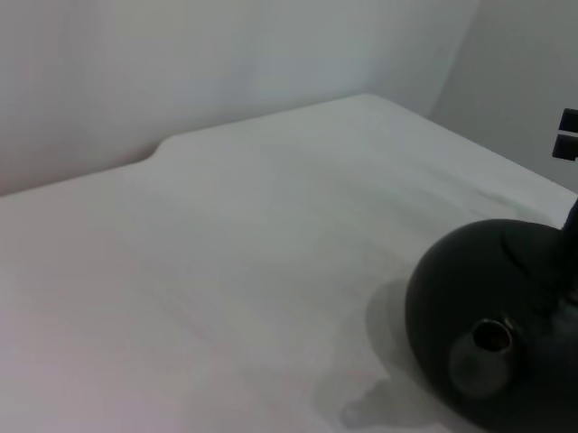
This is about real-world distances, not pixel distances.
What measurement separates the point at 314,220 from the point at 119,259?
165mm

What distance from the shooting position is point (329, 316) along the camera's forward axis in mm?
351

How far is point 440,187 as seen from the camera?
0.572m

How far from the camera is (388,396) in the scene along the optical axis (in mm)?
306

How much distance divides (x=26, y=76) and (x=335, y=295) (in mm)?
251

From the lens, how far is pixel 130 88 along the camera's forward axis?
43.9 centimetres

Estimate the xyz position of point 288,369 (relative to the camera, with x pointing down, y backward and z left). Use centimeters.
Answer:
(8.3, -30.4, -0.3)

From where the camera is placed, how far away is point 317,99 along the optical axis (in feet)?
2.231

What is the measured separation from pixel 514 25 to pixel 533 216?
15.07 inches

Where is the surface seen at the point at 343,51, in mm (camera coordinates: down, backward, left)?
(-198, -653, -72)

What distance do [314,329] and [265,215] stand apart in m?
0.126

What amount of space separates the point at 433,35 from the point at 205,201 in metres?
0.544

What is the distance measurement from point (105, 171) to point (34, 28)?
0.395 ft

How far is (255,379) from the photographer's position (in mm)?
292

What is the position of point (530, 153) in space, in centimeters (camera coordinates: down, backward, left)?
(-9.8, -83.0, -37.0)

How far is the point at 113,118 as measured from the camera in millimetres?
443

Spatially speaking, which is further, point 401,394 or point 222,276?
point 222,276

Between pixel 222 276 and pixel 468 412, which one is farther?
pixel 222 276

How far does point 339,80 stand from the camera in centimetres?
68.6

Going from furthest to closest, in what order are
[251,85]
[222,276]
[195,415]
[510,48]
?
[510,48], [251,85], [222,276], [195,415]

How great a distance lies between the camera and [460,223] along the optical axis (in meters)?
0.512

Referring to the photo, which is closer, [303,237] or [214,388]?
[214,388]

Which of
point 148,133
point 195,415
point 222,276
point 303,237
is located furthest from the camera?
point 148,133
